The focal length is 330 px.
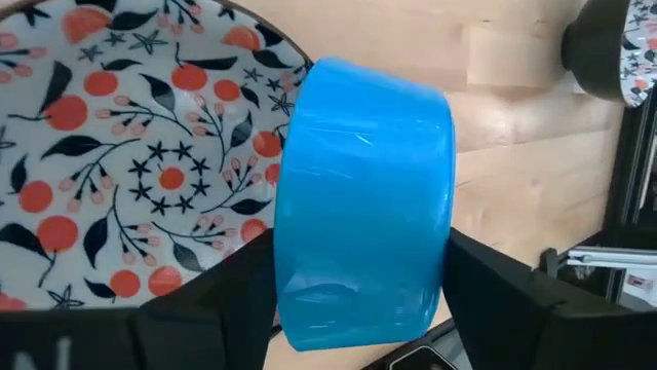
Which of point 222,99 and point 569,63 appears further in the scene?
point 569,63

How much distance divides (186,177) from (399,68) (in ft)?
0.47

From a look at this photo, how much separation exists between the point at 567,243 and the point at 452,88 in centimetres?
32.4

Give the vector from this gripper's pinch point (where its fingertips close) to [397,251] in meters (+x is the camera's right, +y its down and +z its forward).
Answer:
(0.008, -0.002, -0.020)

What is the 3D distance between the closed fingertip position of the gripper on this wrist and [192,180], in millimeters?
81

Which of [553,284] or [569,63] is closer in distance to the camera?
[553,284]

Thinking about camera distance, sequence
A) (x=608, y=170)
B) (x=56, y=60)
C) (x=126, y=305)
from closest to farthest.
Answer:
(x=56, y=60)
(x=126, y=305)
(x=608, y=170)

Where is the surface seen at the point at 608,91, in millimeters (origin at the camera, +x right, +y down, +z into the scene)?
(243, -85, 289)

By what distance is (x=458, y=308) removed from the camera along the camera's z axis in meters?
0.09

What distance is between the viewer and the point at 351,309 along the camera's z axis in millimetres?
96

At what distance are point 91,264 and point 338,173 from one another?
3.87 inches

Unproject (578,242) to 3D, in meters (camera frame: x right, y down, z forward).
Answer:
(0.341, 0.074, 0.454)

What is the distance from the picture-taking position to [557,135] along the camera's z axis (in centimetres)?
35.3

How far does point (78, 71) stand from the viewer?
98mm

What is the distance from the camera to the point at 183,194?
14.3 centimetres

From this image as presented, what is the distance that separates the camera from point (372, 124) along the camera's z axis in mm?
90

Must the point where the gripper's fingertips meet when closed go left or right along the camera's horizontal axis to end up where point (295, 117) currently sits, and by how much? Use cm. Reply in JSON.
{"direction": "left", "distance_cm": 2.0}

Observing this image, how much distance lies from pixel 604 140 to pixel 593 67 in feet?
0.68

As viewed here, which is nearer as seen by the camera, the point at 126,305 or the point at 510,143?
the point at 126,305

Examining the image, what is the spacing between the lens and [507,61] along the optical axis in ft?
0.90

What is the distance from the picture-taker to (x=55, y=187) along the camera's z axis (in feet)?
0.36

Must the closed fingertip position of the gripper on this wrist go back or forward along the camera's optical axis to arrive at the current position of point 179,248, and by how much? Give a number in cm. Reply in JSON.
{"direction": "forward", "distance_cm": 3.2}

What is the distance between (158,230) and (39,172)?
4.5 cm

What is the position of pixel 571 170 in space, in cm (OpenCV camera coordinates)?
(28.6, -2.2, 39.2)

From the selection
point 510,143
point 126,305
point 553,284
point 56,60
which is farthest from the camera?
point 510,143

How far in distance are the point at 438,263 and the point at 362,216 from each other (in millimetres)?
27

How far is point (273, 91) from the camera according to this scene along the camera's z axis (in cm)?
12.7
